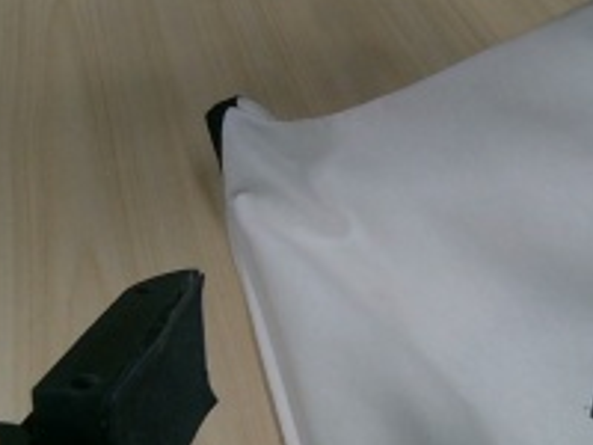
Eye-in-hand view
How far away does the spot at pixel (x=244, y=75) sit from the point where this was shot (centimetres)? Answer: around 25.1 centimetres
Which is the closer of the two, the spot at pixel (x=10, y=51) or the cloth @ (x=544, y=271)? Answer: the cloth @ (x=544, y=271)
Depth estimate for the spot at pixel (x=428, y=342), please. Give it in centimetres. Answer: around 17.1 centimetres
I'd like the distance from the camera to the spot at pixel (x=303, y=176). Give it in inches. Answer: around 8.4 inches
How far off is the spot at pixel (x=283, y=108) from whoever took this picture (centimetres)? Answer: around 23.7 centimetres
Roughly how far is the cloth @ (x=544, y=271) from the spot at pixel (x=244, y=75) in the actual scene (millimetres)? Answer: around 134 millimetres
